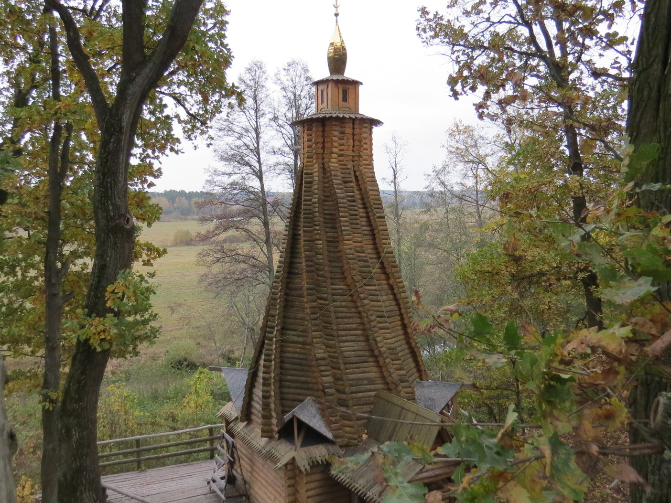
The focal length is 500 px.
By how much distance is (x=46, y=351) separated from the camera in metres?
9.91

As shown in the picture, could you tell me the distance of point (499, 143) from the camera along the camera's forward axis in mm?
18025

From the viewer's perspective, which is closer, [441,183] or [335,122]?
[335,122]

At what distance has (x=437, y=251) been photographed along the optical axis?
26.1 m

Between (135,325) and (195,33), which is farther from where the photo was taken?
(135,325)

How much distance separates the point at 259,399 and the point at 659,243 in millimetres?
9947

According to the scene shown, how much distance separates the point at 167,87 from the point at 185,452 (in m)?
11.2

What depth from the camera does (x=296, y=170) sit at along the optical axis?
20313mm

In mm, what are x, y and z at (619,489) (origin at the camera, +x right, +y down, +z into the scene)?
(5144, 4315, 9090)

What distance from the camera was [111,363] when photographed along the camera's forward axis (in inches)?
1032

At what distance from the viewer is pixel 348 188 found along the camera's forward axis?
34.3 feet

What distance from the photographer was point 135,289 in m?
6.51

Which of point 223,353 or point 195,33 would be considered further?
point 223,353

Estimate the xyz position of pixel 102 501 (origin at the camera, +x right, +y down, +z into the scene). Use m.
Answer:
(-3.06, 3.27, 6.48)

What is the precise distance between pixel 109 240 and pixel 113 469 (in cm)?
1187

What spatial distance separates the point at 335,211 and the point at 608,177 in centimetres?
504

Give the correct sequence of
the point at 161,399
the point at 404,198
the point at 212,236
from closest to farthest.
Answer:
the point at 212,236
the point at 161,399
the point at 404,198

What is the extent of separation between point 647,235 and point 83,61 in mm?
7910

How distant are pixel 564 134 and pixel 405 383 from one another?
21.2 feet

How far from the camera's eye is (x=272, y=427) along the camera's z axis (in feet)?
32.5

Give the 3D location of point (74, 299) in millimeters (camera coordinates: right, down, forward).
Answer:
(-6310, 1160, 12038)

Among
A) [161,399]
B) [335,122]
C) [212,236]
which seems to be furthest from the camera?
[161,399]

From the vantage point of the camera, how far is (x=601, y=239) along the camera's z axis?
11.1 ft
